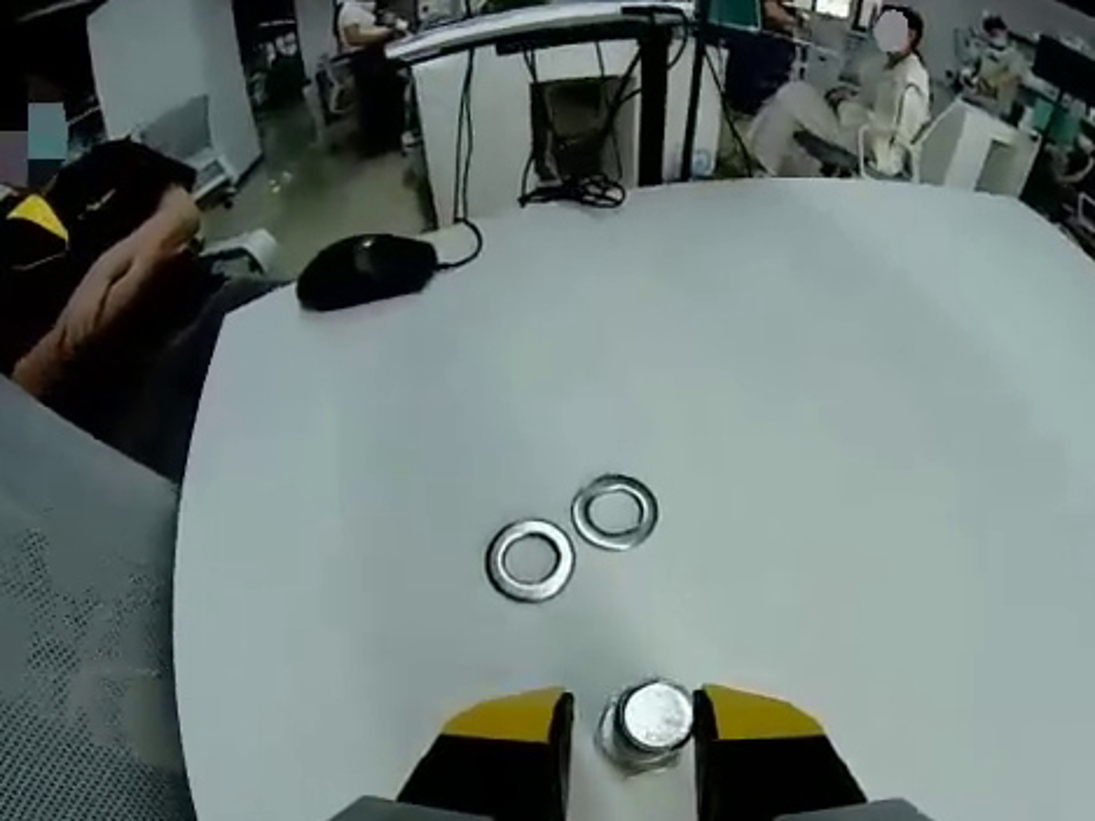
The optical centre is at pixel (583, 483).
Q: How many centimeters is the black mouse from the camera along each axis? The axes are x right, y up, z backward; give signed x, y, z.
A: (-16.5, 14.0, -28.3)
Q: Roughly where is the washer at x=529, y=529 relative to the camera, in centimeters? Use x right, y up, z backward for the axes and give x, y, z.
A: (-3.2, -2.2, -19.8)
